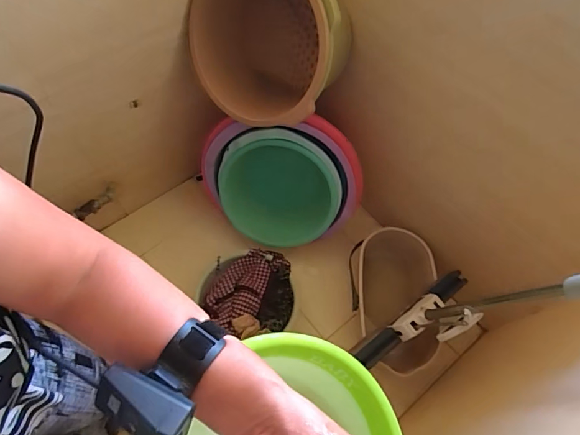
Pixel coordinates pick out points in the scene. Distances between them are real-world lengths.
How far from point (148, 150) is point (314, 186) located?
20.59 inches

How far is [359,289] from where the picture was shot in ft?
4.204

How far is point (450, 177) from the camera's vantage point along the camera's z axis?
1176 mm

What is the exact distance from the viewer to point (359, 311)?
122.3 cm

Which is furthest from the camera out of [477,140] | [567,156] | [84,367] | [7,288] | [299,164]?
[299,164]

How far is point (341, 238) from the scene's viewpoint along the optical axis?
52.75 inches

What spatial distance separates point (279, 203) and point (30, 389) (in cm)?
91.4

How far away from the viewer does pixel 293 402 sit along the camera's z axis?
0.962ft

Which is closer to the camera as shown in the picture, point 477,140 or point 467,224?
point 477,140

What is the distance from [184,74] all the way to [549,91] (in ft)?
2.840

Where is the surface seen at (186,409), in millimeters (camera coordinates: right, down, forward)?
(-72, 133, 274)

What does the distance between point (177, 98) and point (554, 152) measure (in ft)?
3.163

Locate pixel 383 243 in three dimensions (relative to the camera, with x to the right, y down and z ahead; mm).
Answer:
(301, 83, 1272)

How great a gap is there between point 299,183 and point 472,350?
2.400ft

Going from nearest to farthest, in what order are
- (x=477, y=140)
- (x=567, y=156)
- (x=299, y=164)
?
(x=567, y=156), (x=477, y=140), (x=299, y=164)

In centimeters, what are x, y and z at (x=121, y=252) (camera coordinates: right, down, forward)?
(-14.3, 3.0, 33.5)

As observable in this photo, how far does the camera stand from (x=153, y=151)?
4.049 ft

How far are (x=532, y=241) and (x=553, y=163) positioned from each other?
0.750 feet

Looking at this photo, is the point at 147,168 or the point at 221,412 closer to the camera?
the point at 221,412

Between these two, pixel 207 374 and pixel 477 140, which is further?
pixel 477 140

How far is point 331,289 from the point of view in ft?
4.180

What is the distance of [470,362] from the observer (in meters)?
1.143

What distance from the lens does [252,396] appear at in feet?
0.961
